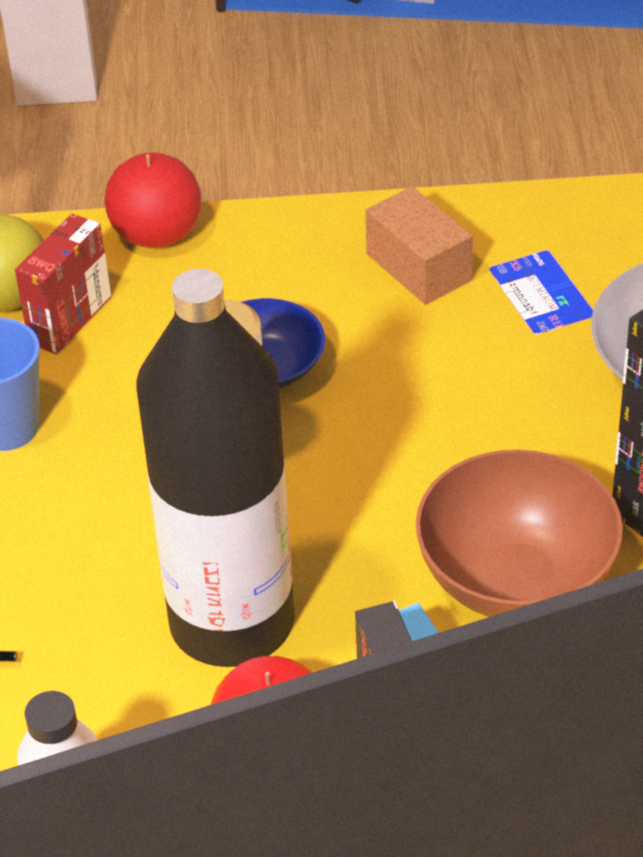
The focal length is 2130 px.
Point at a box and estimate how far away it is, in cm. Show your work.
Pixel: (64, 282)
Endpoints: (24, 323), (103, 244)
Span in the image = sqrt((103 - 24)^2 + (323 - 244)^2) = 112 px
Actual span: about 8.7 cm
Distance from the camera = focal length * actual span / span in the image = 2130 * 8.7 / 112 = 165.5 cm
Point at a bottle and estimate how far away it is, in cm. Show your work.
Pixel: (217, 479)
Endpoints: (147, 472), (284, 463)
Span in the image = sqrt((284 - 147)^2 + (472 - 463)^2) = 137 px
Actual span: about 8.7 cm
Distance from the camera = focal length * actual span / span in the image = 2130 * 8.7 / 137 = 135.3 cm
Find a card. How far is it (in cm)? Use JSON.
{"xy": [542, 292], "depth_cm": 170.0}
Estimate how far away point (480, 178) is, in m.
2.987
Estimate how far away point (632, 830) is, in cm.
107.0
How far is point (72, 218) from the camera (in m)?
1.661
